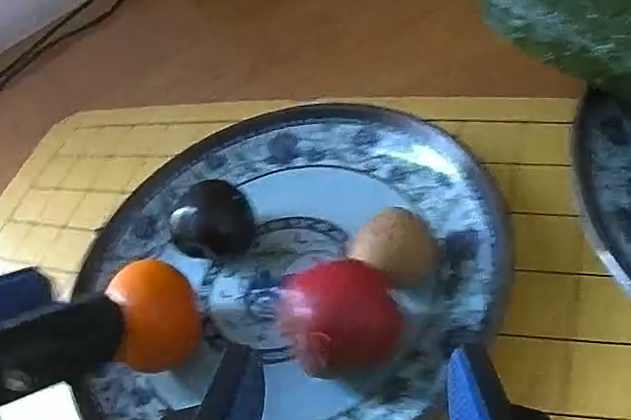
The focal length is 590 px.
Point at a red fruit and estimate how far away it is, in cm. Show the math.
Position in the image: (339, 315)
Edge pixels: (317, 264), (362, 367)
Apparent span = sqrt((362 - 317)^2 + (367 - 264)^2) = 112 px
Real span: about 2.9 cm
Depth = focal length * real span / apparent span = 590 * 2.9 / 112 = 15.3 cm
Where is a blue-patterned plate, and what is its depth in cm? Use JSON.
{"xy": [317, 172], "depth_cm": 21.2}
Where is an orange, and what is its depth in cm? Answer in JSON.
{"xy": [163, 328], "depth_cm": 15.6}
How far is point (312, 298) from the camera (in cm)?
14.6
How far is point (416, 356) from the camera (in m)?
0.15
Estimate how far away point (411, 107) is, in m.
0.24
